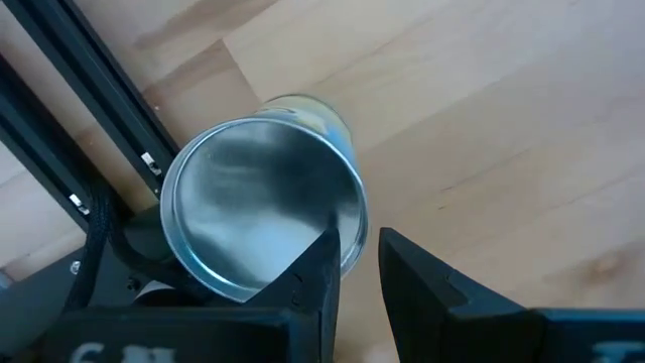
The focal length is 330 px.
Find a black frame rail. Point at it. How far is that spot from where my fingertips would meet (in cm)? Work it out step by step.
Where the fingertips would meet: pixel (355, 242), depth: about 11.0 cm
Black frame rail: pixel (52, 20), depth: about 16.3 cm
Forward = object depth - fingertip depth = 16.3 - 11.0 = 5.3 cm
Right of the fingertips: about -14.7 cm
Down from the fingertips: about -10.2 cm
Distance = sqrt(forward^2 + right^2 + down^2) = sqrt(5.3^2 + (-14.7)^2 + (-10.2)^2) = 18.7 cm
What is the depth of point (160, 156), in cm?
18.6
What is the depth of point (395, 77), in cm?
18.3
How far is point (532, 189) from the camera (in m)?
0.206
